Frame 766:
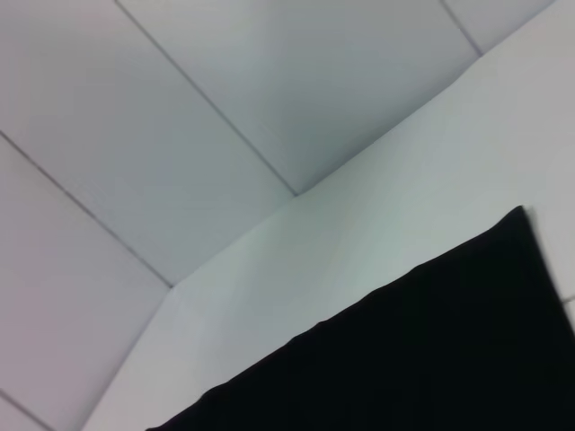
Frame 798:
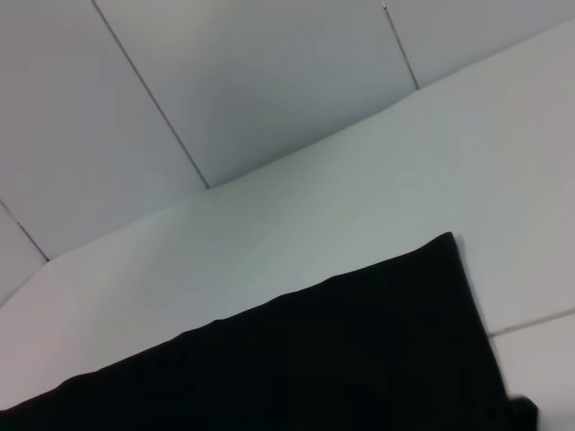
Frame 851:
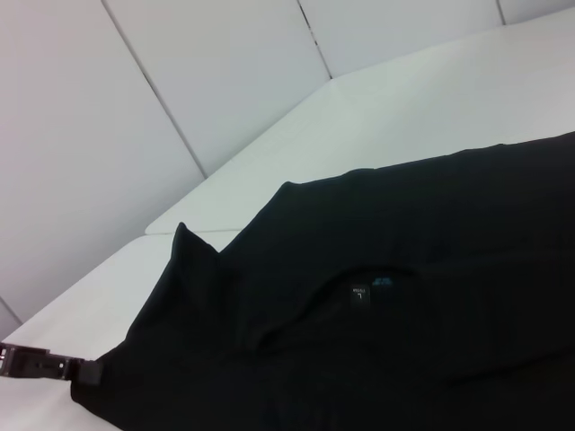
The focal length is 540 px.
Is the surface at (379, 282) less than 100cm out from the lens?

yes

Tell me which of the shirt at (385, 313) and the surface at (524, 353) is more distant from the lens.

the shirt at (385, 313)

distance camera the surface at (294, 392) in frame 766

51.8cm

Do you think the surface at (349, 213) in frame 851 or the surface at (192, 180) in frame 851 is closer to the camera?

the surface at (349, 213) in frame 851

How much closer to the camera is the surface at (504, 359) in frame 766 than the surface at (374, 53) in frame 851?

77.3cm

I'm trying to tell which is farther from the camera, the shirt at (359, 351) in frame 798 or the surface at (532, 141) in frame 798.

the surface at (532, 141) in frame 798

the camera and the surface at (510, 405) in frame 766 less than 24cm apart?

no

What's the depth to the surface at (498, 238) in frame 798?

41.6cm

